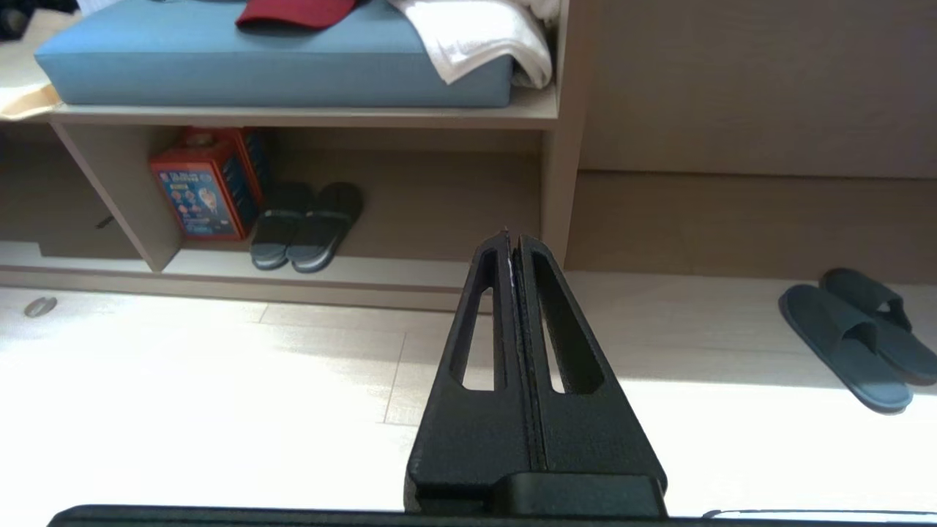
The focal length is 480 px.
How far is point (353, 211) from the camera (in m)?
1.082
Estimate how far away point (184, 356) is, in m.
0.925
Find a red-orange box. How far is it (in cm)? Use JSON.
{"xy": [200, 173], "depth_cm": 93.9}
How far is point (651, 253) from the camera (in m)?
1.076
